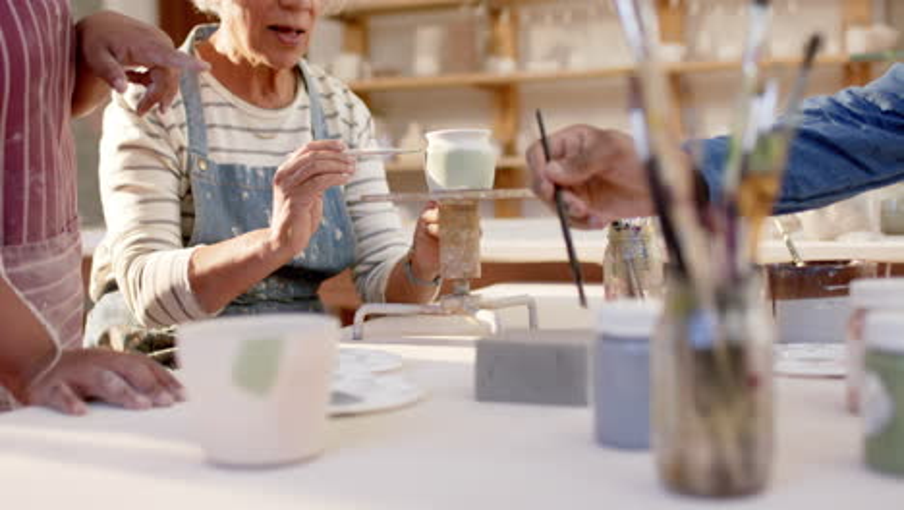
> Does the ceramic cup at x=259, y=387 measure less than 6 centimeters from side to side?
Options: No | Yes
No
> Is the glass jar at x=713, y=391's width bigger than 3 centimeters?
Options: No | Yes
Yes
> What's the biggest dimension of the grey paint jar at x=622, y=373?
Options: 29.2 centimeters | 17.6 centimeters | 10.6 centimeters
10.6 centimeters
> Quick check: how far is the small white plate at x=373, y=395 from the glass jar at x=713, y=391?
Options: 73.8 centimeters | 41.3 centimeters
41.3 centimeters
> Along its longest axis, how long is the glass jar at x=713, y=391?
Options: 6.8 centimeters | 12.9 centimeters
12.9 centimeters
